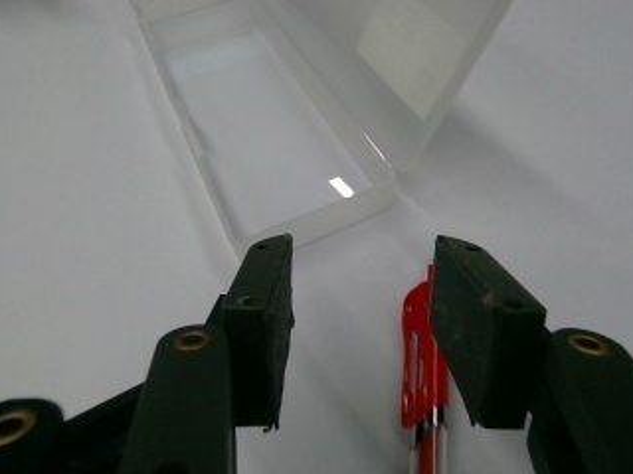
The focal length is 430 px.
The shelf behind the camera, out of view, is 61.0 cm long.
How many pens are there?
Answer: One
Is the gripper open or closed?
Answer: Open
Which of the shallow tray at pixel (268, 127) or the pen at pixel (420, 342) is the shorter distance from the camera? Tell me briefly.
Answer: Looks like the pen.
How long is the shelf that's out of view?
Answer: The shelf is 61.0 cm long.
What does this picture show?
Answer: A dark robot gripper is over a white surface with a red pen and an open, clear plastic box on it.
